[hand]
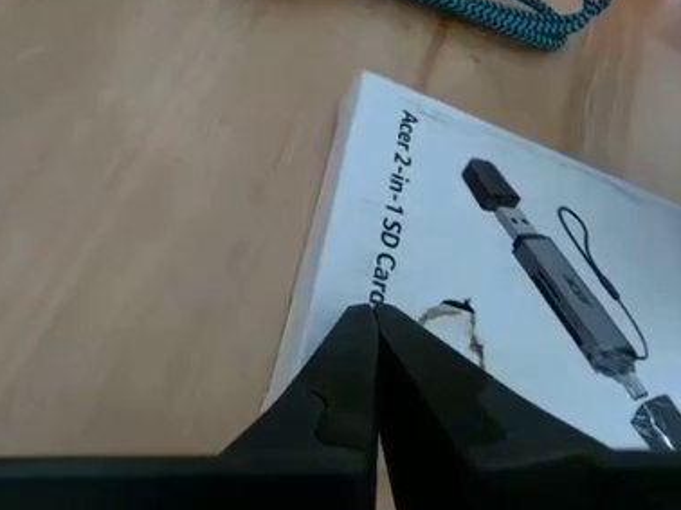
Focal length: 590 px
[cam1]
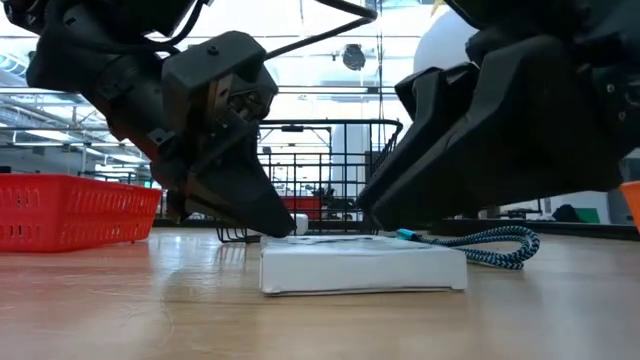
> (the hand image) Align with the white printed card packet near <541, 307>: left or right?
right
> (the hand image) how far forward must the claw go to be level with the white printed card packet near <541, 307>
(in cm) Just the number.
0.9
